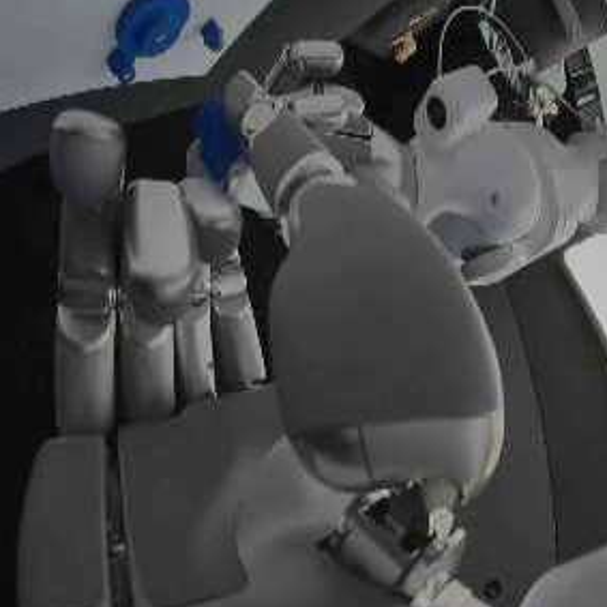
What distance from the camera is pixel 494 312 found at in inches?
69.57

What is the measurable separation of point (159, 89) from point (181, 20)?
0.141m

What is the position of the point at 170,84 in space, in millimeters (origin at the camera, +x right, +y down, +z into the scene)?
(-162, -211, 282)

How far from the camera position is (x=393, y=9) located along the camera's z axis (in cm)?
106.9

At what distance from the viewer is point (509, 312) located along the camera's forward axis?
1.680 metres

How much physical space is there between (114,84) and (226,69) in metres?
0.203

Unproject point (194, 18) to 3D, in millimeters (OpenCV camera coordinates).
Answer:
(-94, -199, 186)

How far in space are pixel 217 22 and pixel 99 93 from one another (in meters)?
0.132

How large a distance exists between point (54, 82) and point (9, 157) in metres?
0.094

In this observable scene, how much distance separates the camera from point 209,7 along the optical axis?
0.186m

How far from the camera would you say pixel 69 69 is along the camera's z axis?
13.4 cm

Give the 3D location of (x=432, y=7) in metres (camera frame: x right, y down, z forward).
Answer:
(0.758, -1.215, 1.128)

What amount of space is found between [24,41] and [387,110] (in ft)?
9.607

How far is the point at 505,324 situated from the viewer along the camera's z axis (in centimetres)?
164.5

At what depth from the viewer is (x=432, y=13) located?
1227 millimetres

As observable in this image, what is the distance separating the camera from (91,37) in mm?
125

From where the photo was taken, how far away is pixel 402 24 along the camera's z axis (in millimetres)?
1212
